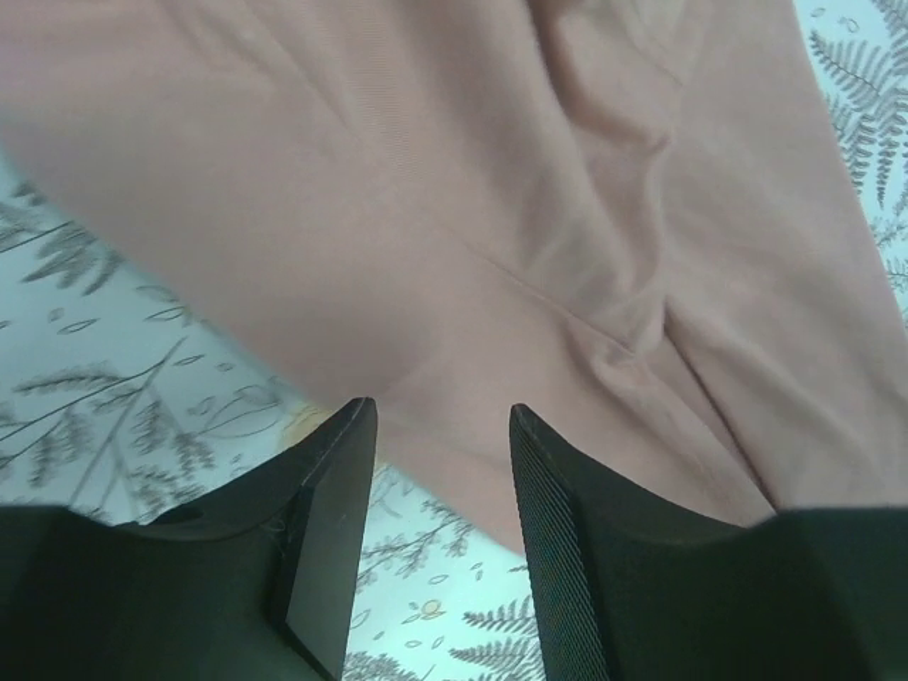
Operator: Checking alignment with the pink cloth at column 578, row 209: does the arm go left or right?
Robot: right
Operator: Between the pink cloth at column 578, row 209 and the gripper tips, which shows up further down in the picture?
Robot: the gripper tips
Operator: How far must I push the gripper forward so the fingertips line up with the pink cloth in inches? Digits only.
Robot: 3.5
